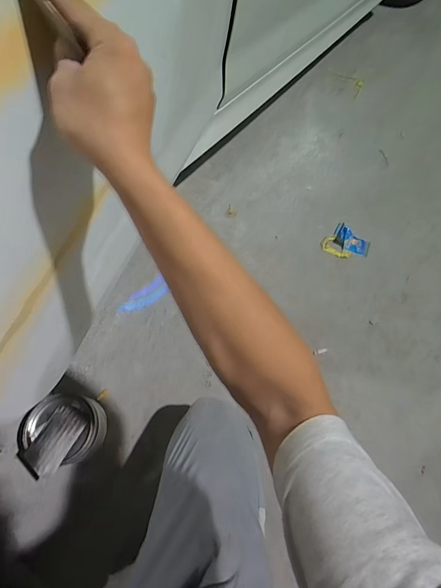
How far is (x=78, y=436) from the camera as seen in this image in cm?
68.8

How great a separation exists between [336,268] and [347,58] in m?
1.031

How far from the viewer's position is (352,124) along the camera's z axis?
1.185 metres

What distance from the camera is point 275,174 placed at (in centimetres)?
112.1

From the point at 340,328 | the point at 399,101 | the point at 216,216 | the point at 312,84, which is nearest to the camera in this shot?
the point at 340,328

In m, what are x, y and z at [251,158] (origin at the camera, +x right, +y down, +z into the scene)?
(0.114, -0.495, 1.155)

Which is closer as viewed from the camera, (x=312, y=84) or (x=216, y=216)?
(x=216, y=216)

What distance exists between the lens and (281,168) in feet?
3.716

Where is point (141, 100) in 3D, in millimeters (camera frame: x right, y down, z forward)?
(-60, -146, 239)

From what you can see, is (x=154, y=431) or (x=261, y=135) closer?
(x=154, y=431)

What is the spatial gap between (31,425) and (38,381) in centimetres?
34.8

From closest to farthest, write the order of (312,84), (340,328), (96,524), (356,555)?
(356,555) → (96,524) → (340,328) → (312,84)

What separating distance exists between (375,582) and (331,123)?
1346 millimetres

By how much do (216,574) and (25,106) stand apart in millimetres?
593

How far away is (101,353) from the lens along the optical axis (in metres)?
0.857

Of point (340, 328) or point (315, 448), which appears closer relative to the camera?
point (315, 448)

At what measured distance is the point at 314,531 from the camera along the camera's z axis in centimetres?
20.2

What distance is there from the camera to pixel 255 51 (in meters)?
0.866

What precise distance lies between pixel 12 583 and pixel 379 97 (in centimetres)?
177.7

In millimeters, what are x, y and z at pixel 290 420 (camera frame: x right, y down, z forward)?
(59, 107, 266)

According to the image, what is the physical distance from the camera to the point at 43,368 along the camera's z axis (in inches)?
16.99

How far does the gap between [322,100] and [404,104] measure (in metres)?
0.292

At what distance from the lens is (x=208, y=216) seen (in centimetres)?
104.3
